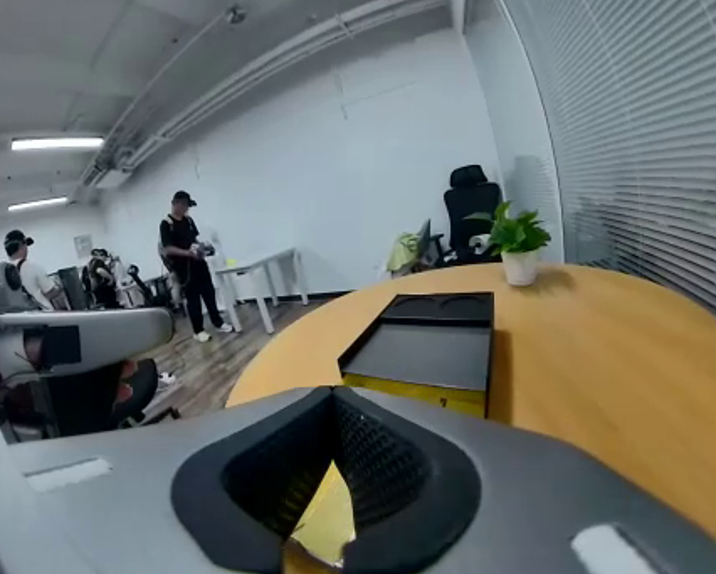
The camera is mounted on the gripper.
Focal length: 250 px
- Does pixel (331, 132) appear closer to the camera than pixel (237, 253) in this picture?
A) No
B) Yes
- B) Yes
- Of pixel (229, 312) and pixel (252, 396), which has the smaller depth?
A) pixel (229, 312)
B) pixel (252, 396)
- B) pixel (252, 396)
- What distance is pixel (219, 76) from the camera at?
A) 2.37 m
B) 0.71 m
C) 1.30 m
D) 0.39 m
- A) 2.37 m
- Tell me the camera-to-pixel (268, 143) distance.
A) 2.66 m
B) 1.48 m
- A) 2.66 m
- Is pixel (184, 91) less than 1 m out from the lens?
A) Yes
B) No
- B) No
